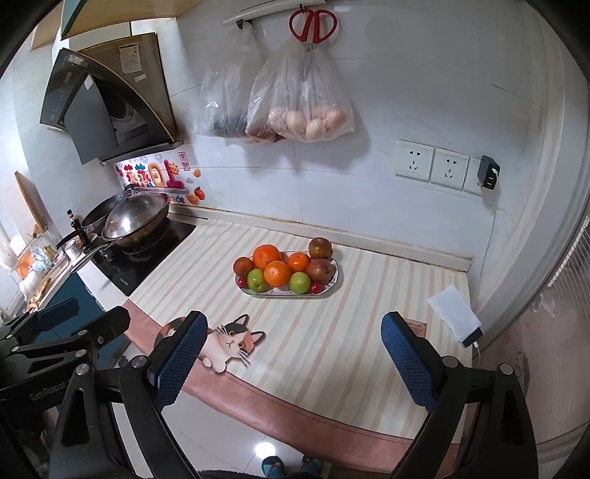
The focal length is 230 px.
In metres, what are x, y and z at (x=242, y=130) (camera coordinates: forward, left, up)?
(0.474, 0.118, 0.279)

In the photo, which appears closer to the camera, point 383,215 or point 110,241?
point 383,215

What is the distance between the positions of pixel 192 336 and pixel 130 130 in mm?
953

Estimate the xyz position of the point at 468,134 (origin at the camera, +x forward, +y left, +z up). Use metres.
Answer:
(0.335, -0.380, 0.250)

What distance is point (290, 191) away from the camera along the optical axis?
2.184 feet

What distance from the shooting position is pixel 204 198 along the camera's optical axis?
0.857 m

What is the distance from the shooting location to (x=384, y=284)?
1.850 ft

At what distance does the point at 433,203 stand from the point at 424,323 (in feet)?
0.969

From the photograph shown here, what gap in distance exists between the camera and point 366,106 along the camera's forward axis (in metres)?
0.410

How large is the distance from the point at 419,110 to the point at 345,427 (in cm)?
64.8

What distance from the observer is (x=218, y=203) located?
84.0cm

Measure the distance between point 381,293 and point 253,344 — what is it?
33.6 centimetres

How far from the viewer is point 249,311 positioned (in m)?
0.551

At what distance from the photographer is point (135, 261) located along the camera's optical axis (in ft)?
2.458

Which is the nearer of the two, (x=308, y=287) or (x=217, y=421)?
(x=308, y=287)

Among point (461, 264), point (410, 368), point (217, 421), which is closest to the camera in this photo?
point (410, 368)

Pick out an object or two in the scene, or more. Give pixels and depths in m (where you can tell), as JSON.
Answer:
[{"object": "white folded paper", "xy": [453, 313], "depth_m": 0.444}, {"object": "small brown tag", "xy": [414, 325]}]

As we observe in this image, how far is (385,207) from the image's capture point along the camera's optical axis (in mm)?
562
